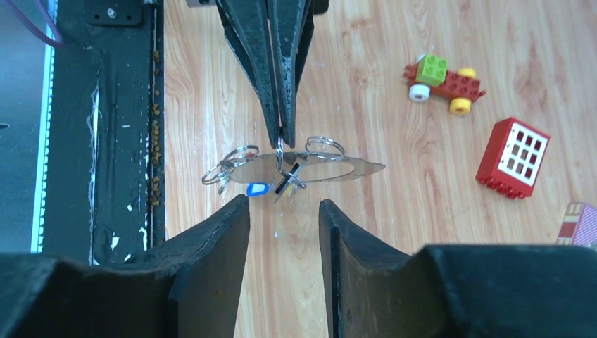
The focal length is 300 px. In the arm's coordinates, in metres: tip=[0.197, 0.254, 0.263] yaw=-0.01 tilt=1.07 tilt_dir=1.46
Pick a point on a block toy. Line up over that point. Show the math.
Block toy: at (517, 144)
Going straight down, the gripper lands at: (261, 215)
Gap right in the picture ≈ 0.349 m
Gap up in the picture ≈ 0.094 m
Picture right, in the arm's axes = (cos(yaw), sin(yaw)) = (cos(-0.01), sin(-0.01)) = (1.000, -0.010)
Picture up, in the arm's axes = (-sin(yaw), cos(yaw)) = (0.010, 1.000)
Move = gap right × picture right + gap up × picture up = 0.349 × (1.000, -0.010) + 0.094 × (0.010, 1.000) = (0.350, 0.091) m
Goal = tip + move = (0.197, 0.254) + (0.350, 0.091) = (0.547, 0.345) m
Length of the move = √(0.350² + 0.091²) = 0.362 m
Already lined up (within 0.02 m)? 0.362 ≥ 0.02, so no
